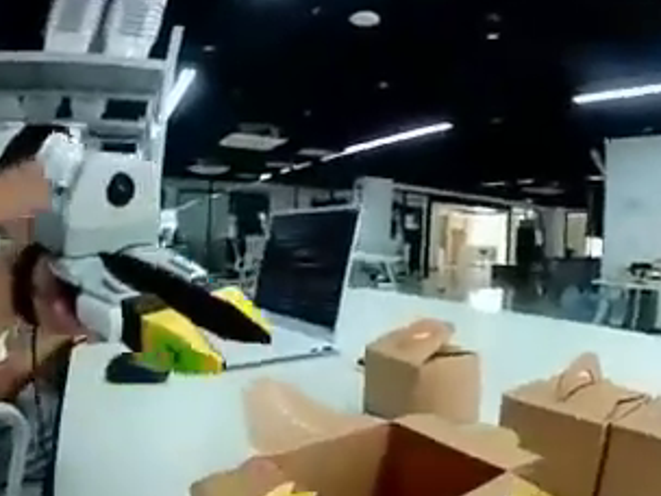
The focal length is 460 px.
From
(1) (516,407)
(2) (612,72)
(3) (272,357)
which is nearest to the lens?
(1) (516,407)

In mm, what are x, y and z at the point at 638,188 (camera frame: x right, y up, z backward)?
(3340, 737, -4196)

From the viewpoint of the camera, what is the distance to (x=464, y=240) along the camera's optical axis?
5.163m

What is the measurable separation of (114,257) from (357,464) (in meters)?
0.211

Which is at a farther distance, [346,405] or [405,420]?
[346,405]

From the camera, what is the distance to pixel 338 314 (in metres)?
0.785

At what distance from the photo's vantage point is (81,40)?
79.44 inches

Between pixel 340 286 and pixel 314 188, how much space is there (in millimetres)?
5088

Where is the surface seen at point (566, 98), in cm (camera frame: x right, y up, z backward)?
(230.4, 156.4, -400.4)

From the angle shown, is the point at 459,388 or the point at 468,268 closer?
the point at 459,388

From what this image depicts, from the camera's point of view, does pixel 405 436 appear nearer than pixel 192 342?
No

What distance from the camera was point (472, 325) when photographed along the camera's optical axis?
1.074 metres

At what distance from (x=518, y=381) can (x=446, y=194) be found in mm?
4852

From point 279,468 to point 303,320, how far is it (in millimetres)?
641

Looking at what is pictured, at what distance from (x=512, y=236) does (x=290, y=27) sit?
3.351 meters

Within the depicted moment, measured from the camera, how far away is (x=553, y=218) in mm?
4965

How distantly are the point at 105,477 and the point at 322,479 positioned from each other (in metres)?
0.218

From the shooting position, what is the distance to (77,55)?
6.353ft

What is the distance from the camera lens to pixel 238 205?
5.879 m

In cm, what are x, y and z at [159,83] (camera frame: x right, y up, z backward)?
(-96.4, 90.3, -229.6)

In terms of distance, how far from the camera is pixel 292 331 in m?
0.892

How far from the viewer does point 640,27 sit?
2428mm

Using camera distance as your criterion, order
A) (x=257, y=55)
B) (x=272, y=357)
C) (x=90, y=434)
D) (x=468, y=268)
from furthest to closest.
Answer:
(x=468, y=268) > (x=257, y=55) > (x=272, y=357) > (x=90, y=434)
